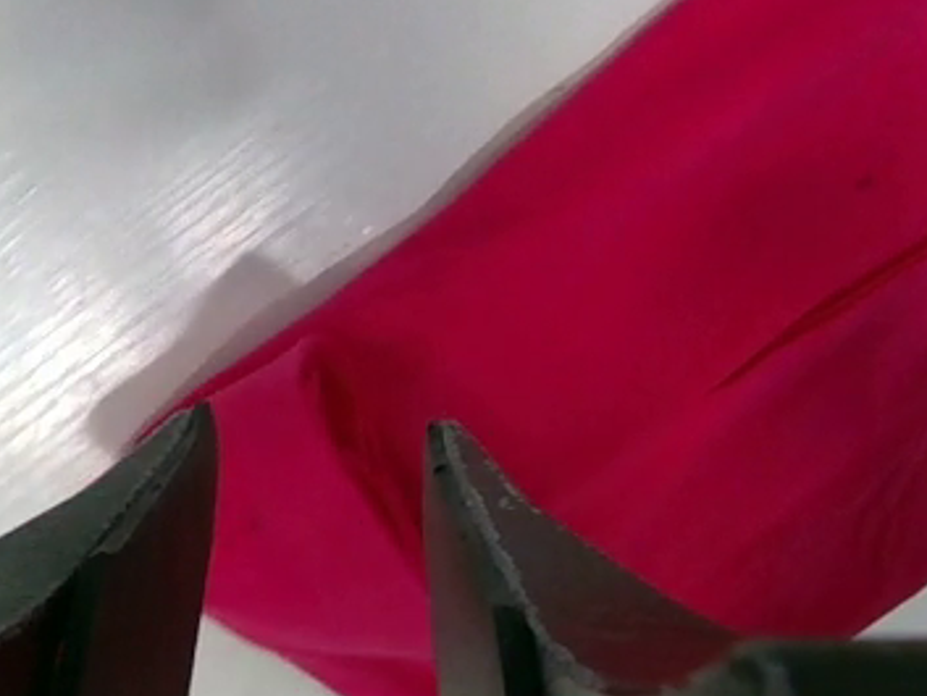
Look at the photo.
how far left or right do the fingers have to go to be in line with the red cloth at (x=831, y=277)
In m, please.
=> Laterally, the red cloth lies away from the gripper tips by 0.128 m to the right.
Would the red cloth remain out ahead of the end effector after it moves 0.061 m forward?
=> yep
